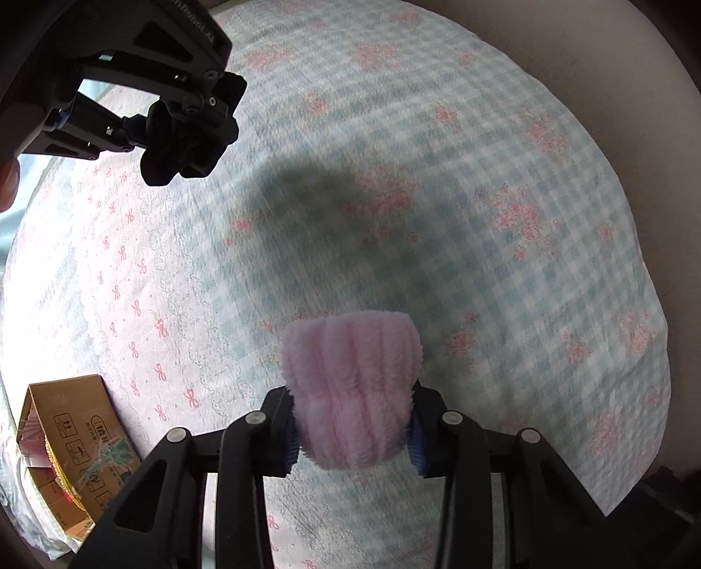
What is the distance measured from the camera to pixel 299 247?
17.0 cm

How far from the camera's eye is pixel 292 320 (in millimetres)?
167

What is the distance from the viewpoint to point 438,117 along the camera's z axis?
165 mm

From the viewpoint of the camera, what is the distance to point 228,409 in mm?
170

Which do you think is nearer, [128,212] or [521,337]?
[521,337]

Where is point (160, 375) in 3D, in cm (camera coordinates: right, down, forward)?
(-16.1, 6.5, 17.9)

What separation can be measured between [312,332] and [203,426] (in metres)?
0.16

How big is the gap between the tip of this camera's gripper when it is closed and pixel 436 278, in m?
0.08

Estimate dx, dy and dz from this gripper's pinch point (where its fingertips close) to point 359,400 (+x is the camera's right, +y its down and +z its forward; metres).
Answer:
(0.002, -0.004, -0.047)

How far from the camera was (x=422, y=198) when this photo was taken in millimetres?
163

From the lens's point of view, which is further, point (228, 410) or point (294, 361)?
point (228, 410)

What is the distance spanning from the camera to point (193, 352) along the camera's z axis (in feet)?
0.58

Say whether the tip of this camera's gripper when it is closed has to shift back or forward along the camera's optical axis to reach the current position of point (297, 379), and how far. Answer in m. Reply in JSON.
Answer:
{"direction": "back", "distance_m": 0.043}

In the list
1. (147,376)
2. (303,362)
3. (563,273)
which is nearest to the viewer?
(303,362)

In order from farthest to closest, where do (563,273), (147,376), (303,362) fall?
(147,376) → (563,273) → (303,362)

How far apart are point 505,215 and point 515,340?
85mm

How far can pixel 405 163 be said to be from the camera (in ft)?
0.54

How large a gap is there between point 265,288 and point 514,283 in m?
0.16

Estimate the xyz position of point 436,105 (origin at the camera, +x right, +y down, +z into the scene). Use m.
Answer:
(0.068, -0.154, 0.166)

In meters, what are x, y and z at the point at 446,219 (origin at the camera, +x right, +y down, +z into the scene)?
(0.062, -0.051, 0.161)

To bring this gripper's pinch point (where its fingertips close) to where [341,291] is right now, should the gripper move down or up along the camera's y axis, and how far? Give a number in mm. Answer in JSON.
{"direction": "up", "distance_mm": 41}

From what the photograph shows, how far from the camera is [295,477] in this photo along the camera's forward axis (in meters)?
0.16

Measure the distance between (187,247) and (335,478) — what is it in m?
0.20

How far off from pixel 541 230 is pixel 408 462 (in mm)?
186

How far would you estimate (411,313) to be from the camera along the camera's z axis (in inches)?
6.26

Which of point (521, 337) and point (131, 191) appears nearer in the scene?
point (521, 337)

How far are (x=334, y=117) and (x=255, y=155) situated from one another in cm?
6.8
